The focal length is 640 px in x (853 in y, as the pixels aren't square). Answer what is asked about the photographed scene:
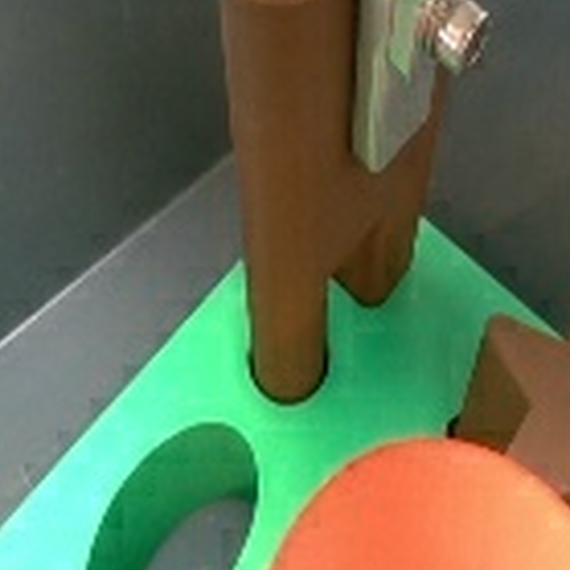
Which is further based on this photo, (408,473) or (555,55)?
(555,55)

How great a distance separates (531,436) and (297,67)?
0.080 m

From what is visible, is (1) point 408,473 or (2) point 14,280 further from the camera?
(2) point 14,280

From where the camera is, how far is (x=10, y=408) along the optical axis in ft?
0.867

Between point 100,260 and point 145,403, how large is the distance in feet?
0.330

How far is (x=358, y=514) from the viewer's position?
0.283 ft

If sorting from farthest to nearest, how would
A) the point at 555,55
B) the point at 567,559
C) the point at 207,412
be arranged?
the point at 555,55 > the point at 207,412 > the point at 567,559

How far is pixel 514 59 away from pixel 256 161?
0.162 metres

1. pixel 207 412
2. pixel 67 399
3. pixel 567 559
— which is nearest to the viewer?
pixel 567 559

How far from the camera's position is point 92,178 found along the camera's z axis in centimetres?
27.7

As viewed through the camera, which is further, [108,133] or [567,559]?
[108,133]

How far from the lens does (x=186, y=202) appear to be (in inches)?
11.97

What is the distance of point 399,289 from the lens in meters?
0.220

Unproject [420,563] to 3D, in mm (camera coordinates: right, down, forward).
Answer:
(17, 26, 83)

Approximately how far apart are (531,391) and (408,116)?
2.16 inches

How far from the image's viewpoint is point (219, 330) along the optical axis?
217 mm

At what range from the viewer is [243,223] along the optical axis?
0.539ft

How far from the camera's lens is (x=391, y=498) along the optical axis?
8.7cm

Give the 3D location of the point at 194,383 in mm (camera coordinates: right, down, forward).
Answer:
(-29, 23, 209)

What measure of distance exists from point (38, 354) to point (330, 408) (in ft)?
0.447

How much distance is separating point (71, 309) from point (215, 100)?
0.096 m

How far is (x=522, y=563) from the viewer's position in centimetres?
8.2

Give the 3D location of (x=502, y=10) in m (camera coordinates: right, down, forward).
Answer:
(0.091, -0.086, 0.257)
